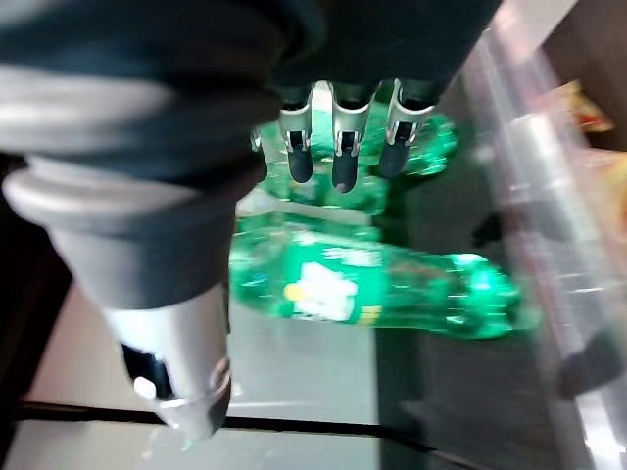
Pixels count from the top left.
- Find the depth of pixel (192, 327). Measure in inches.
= 2.8
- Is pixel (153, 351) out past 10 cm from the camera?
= No.
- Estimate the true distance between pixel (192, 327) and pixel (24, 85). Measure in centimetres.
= 5.1
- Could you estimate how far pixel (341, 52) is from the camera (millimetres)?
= 73
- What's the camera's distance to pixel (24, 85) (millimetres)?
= 41
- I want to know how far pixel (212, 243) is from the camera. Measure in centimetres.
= 6.2
